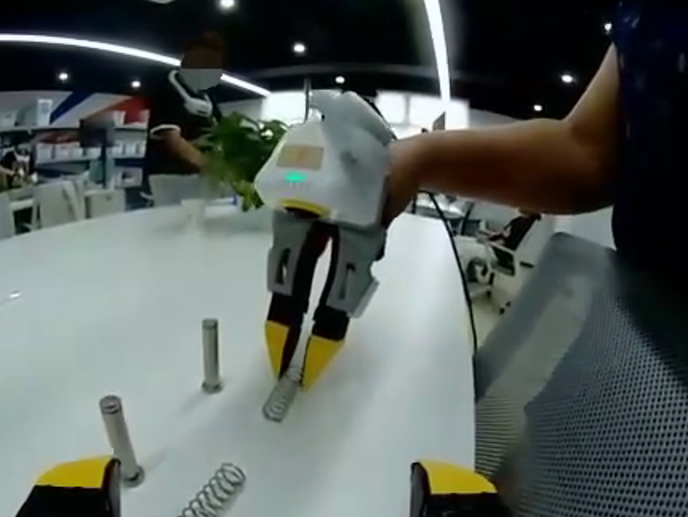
1. Okay, the surface at <84, 114> versus the surface at <261, 136>: which one's closer to the camera?
I'd say the surface at <261, 136>.
2. camera distance: the surface at <165, 421> less than the surface at <468, 119>? Write 1 for yes and 0 for no.
1
3. closest to cam between the surface at <90, 109> and the surface at <407, 386>?
It looks like the surface at <407, 386> is nearer.
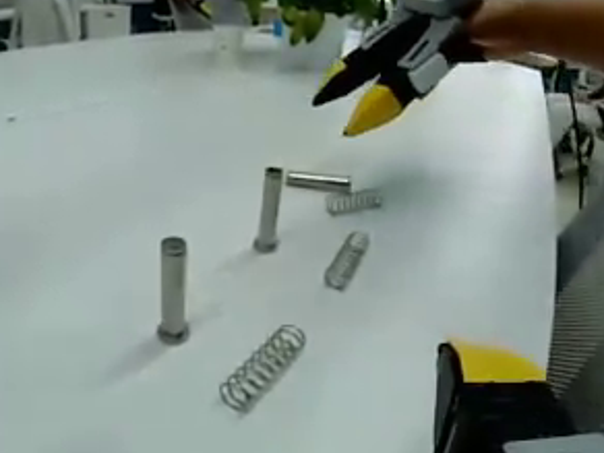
4. Okay, the surface at <9, 83> versus the surface at <549, 317>: which one's closer to the camera?
I'd say the surface at <549, 317>.
5. camera distance: the surface at <212, 400> less than the surface at <282, 212>? Write 1 for yes and 0 for no.
1
6. closest to cam between the surface at <331, 32> and the surface at <123, 311>?
It looks like the surface at <123, 311> is nearer.
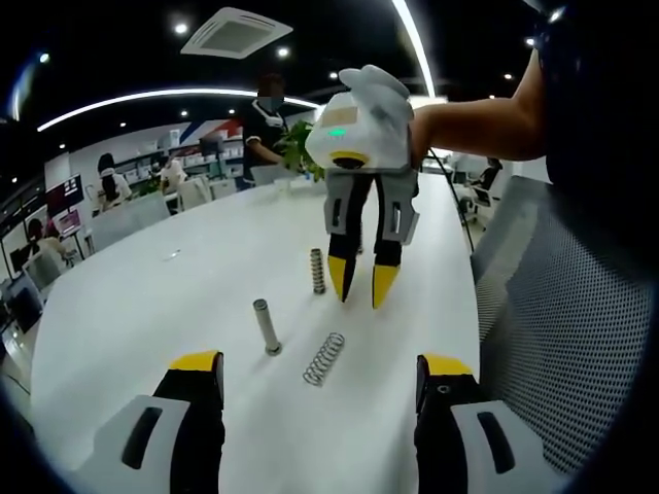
7. Okay, the surface at <340, 278> versus the surface at <177, 287>: which one's closer to the camera?
I'd say the surface at <340, 278>.
8. camera distance: the surface at <410, 191> less than the surface at <441, 144>? Write 1 for yes and 0 for no.
1
9. closest to cam between the surface at <400, 119> and the surface at <417, 143>?
It looks like the surface at <400, 119> is nearer.
